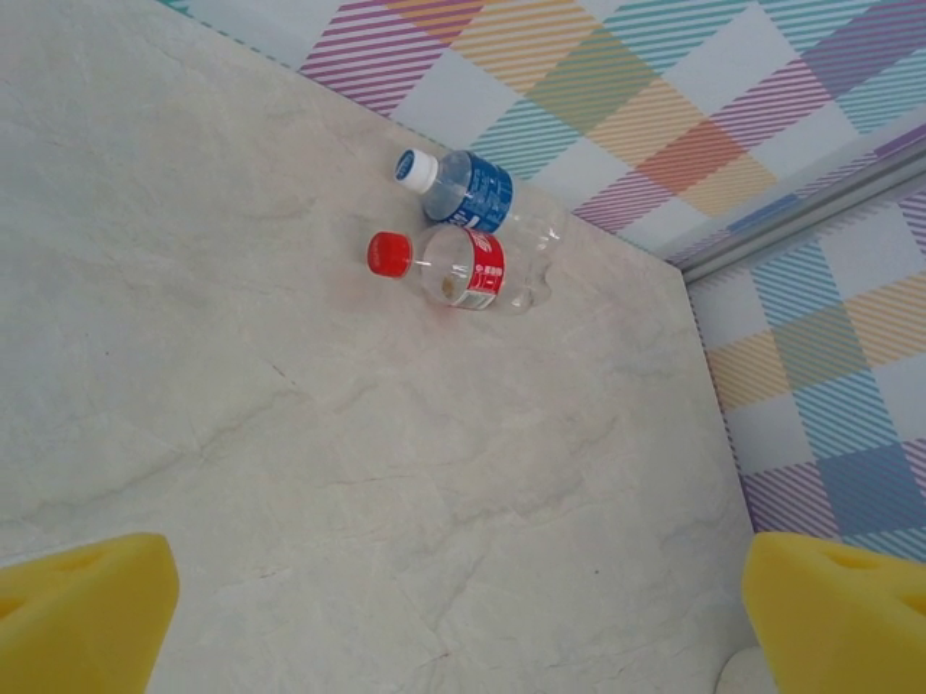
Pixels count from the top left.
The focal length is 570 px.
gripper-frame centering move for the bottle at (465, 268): Right by 0.7 centimeters, down by 5.4 centimeters.
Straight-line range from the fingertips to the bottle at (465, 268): 32.8 centimeters.
